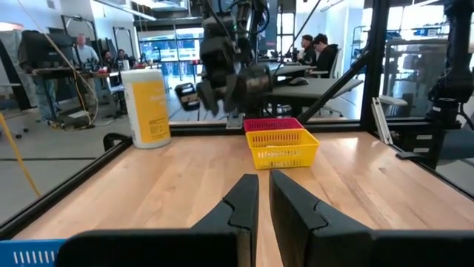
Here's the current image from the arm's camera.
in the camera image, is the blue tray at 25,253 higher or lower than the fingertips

lower

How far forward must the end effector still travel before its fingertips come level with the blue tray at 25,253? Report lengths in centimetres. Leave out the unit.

11.1

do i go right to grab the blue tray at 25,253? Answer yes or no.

no

